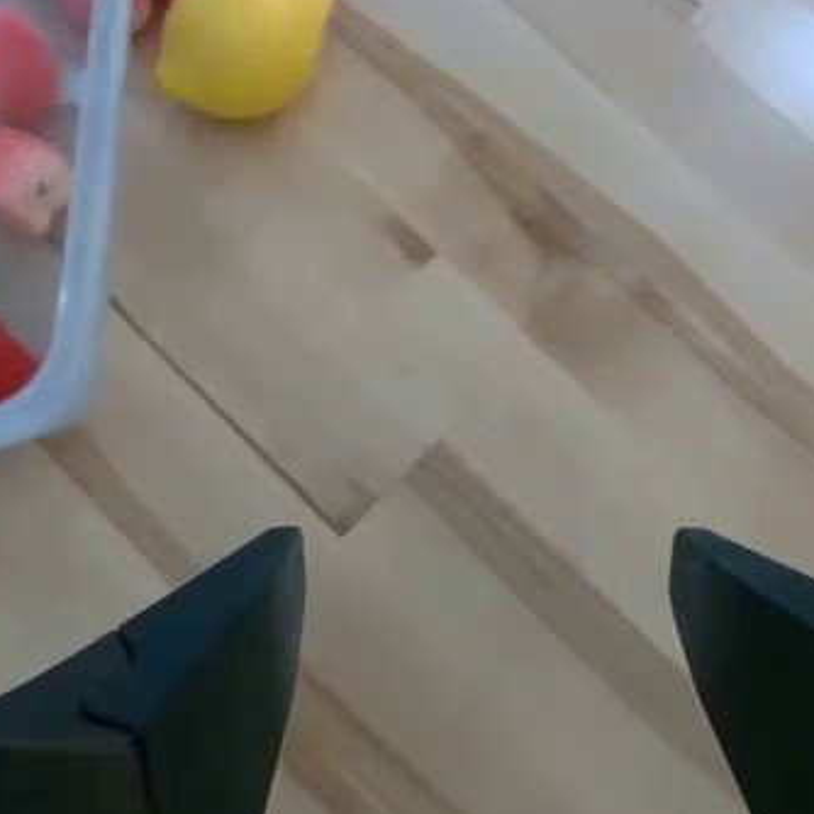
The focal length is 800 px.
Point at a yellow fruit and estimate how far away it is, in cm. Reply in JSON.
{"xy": [237, 47], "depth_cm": 23.5}
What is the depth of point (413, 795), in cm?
22.3
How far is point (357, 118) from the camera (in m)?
0.27
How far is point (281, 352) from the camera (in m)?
0.25
